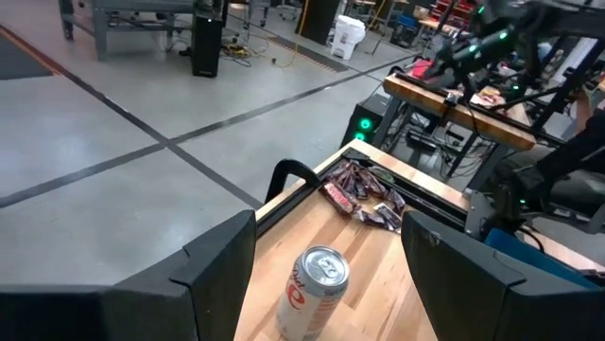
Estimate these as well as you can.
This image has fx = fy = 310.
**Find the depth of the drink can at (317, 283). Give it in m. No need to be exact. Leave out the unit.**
0.3

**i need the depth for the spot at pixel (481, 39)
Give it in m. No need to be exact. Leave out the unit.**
0.7

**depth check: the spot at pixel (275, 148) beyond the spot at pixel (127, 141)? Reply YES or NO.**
YES

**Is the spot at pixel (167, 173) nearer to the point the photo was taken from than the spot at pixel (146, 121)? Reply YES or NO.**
YES

